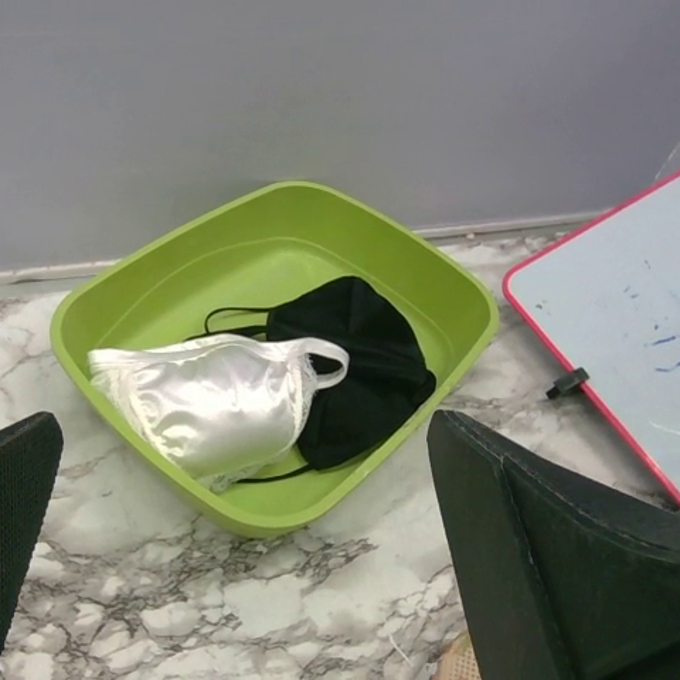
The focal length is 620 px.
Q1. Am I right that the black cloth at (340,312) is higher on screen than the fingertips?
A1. yes

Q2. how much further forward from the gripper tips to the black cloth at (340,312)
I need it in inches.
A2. 12.2in

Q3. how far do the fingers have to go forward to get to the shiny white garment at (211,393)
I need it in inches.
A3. 7.1in

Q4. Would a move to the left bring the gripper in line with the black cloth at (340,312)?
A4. no

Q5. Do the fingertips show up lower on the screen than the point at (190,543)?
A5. no

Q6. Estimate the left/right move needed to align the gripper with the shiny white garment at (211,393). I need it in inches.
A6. left 1.4in

